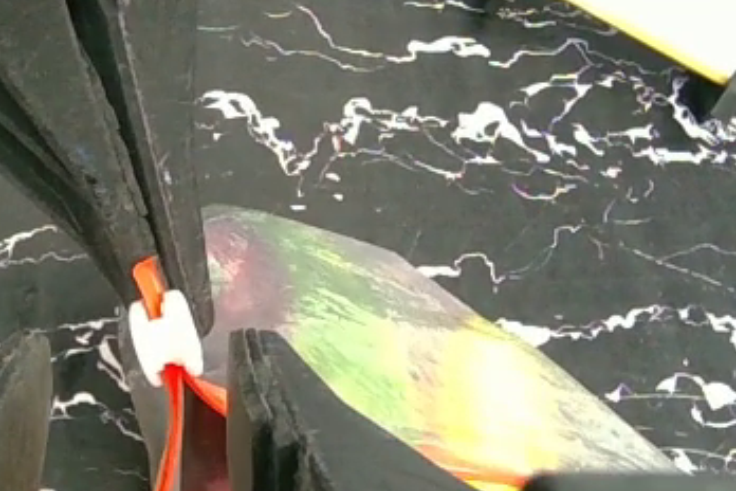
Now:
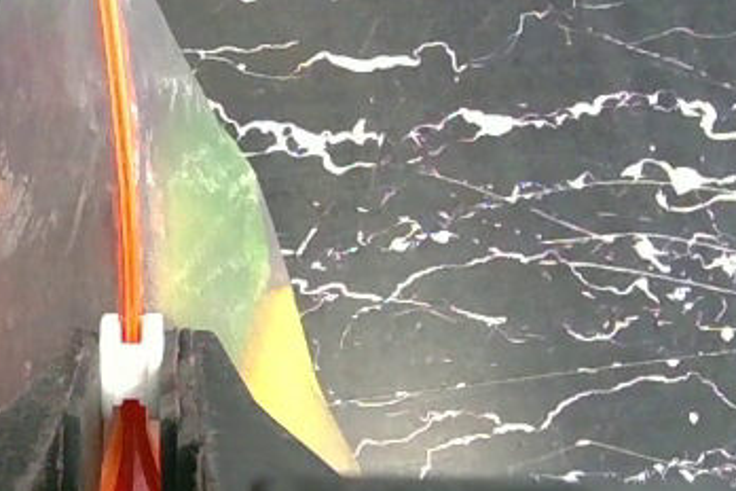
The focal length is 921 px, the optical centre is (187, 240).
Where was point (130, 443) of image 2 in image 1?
moved
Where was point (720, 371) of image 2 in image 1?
out of view
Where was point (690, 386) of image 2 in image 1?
out of view
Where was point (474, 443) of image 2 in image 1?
out of view
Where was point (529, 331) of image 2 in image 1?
out of view
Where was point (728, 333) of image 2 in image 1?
out of view
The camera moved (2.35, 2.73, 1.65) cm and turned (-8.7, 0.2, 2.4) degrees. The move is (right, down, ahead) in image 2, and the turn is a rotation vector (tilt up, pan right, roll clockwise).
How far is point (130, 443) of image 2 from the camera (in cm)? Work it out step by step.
Match in image 1: it moved, so can't triangulate
Depth ≈ 12.9 cm
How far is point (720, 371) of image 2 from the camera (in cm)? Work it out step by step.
Match in image 1: out of view, so can't triangulate
Depth ≈ 43.8 cm
